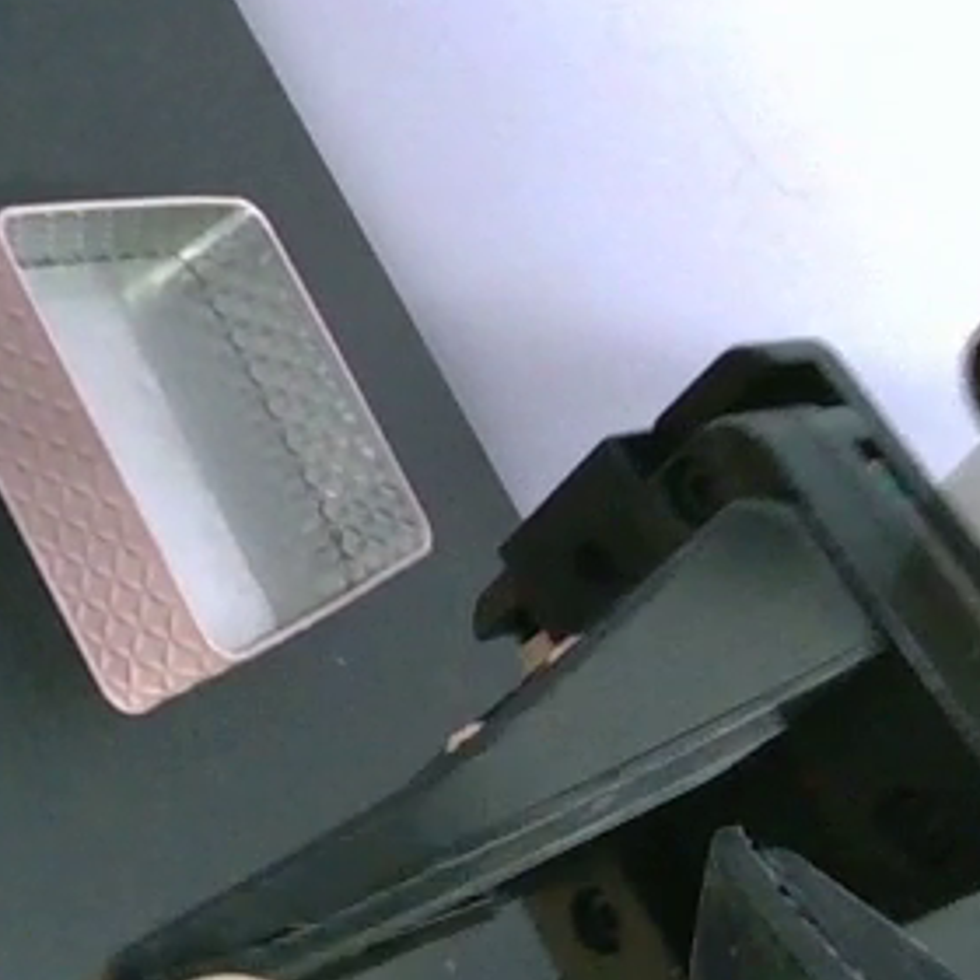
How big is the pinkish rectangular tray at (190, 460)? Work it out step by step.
True size ≈ 19.4 cm
Edge pixels: (53, 205), (282, 638)
Apparent size = √((282 - 53)² + (638 - 205)²) = 490 px
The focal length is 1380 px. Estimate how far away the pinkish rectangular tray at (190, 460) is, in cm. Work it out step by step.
Depth = focal length · true size / apparent size = 1380 · 19.4 / 490 = 54.6 cm
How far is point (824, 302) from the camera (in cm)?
72.6
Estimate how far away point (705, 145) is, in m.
0.741
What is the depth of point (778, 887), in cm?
8.1
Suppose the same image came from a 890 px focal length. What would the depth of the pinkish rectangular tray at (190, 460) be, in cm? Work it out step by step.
Depth = focal length · true size / apparent size = 890 · 19.4 / 490 = 35.2 cm
